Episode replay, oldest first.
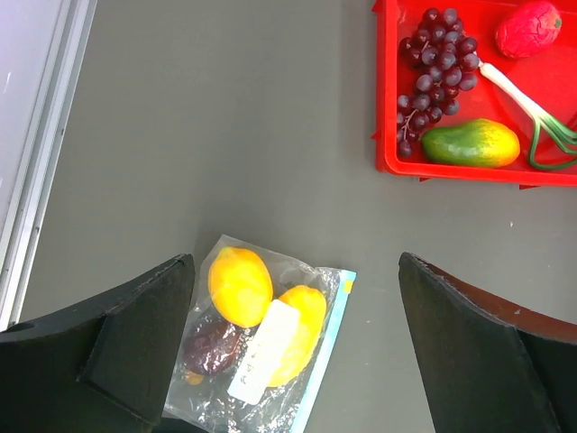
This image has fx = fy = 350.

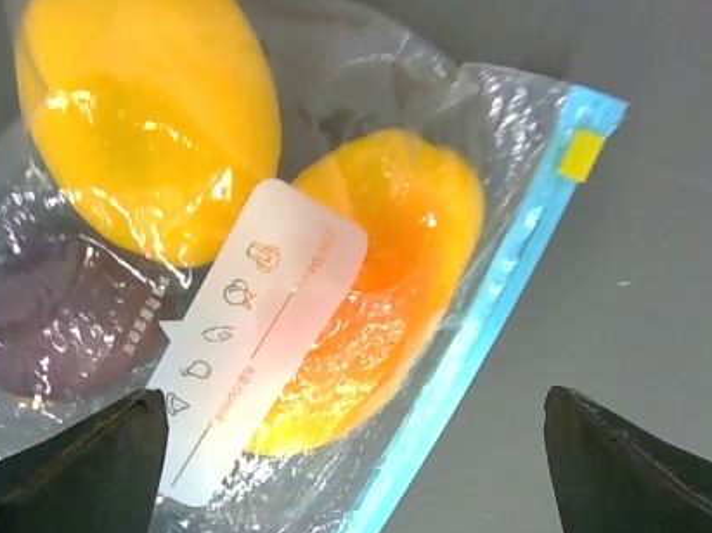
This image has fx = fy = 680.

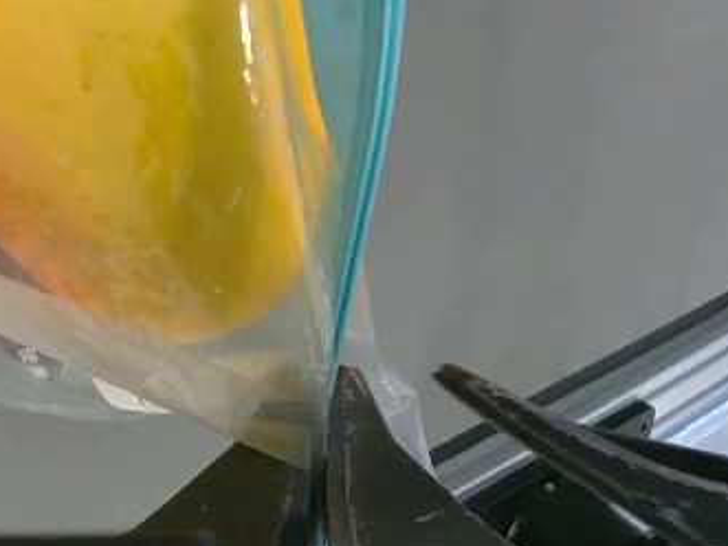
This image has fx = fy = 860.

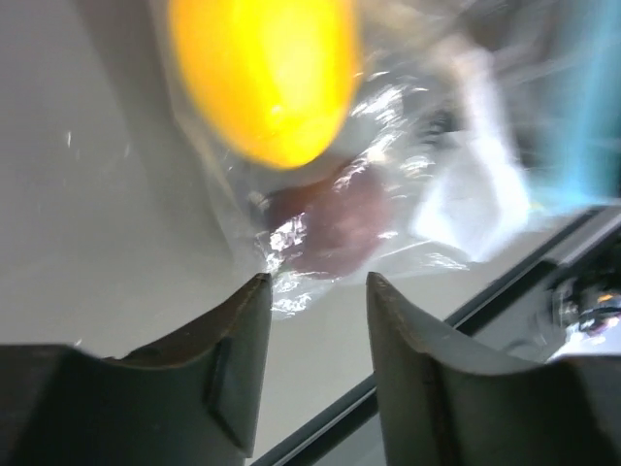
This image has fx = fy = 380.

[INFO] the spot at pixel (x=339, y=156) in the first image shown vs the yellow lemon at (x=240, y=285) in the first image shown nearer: The yellow lemon at (x=240, y=285) in the first image shown.
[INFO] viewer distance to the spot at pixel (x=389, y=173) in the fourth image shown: 219 millimeters.
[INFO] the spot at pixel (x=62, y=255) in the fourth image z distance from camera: 159 millimeters.
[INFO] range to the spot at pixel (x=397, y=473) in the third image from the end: 228 millimeters.
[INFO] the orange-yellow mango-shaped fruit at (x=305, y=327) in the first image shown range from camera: 377 millimeters.
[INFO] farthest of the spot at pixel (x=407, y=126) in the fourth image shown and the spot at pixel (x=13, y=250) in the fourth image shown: The spot at pixel (x=407, y=126) in the fourth image shown.
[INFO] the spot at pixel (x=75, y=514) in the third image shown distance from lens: 300 millimeters.
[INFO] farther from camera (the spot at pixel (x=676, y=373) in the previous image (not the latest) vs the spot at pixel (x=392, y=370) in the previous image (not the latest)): The spot at pixel (x=676, y=373) in the previous image (not the latest).
